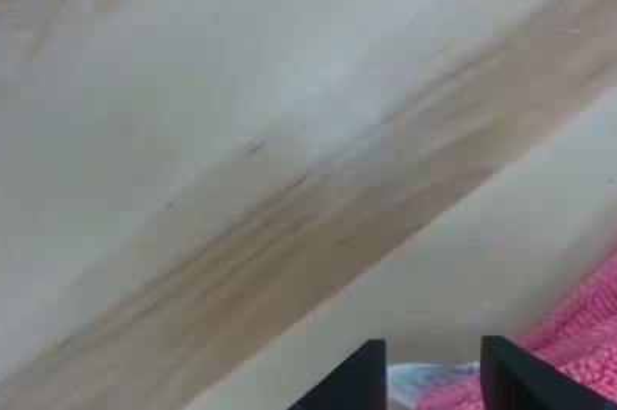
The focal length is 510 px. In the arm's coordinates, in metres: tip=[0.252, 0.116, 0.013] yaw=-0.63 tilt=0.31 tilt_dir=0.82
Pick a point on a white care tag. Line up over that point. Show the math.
White care tag: at (414, 378)
Going straight down, the gripper lands at: (421, 342)
Error right in the picture: about -0.002 m
Error up in the picture: about -0.009 m
Picture right, in the arm's axes = (cos(yaw), sin(yaw)) = (cos(-0.63), sin(-0.63)) = (0.808, -0.589)
Picture up, in the arm's axes = (-sin(yaw), cos(yaw)) = (0.589, 0.808)
Move = error right * picture right + error up * picture up = -0.002 * (0.808, -0.589) + (-0.009) * (0.589, 0.808) = (-0.007, -0.006) m
Goal = tip + move = (0.252, 0.116) + (-0.007, -0.006) = (0.245, 0.110) m
Length of the move = sqrt((-0.007)^2 + (-0.006)^2) = 0.009 m
Already lined up (within 0.02 m)? 0.009 < 0.02, so yes
